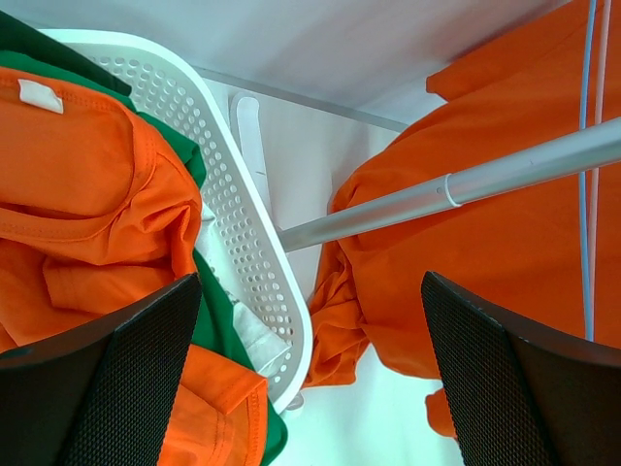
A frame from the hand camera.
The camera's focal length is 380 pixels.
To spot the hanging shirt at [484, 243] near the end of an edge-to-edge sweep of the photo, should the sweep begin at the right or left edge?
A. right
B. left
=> B.
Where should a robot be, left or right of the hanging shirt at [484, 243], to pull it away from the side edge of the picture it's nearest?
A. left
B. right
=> A.
